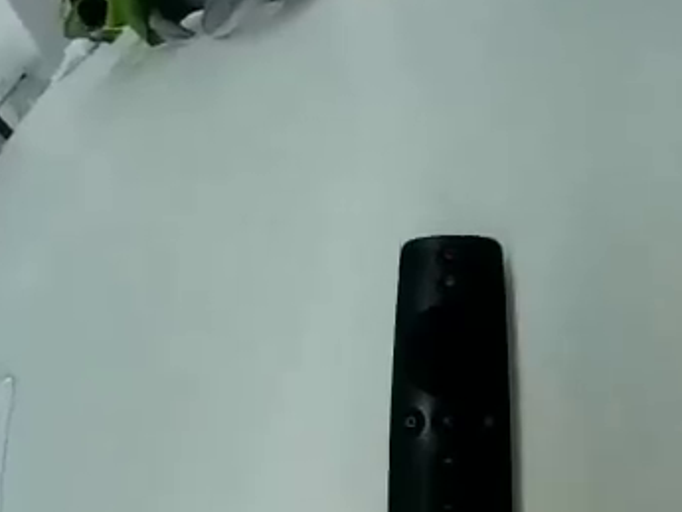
- Which is more close to camera, the spot at (x=596, y=24) or the spot at (x=649, y=358)?
- I'd say the spot at (x=649, y=358).
- Which is more close to camera, the spot at (x=679, y=165) or the spot at (x=477, y=113)?
- I'd say the spot at (x=679, y=165).
- Which is more close to camera, the spot at (x=178, y=60) or the spot at (x=362, y=350)?
- I'd say the spot at (x=362, y=350).
- Give me the range from the camera to the spot at (x=378, y=218).
- The spot at (x=378, y=218) sits about 7.2 inches away.
- Taking depth into account, what's the distance between the spot at (x=362, y=350) and the spot at (x=477, y=113)?
- roughly 5.3 inches
- need distance the spot at (x=596, y=24) to the spot at (x=178, y=60)
- Approximately 14.9 inches.
- Find the real distance, not the image one, between the spot at (x=378, y=218) and the spot at (x=679, y=165).
- About 5.9 inches, straight-line.
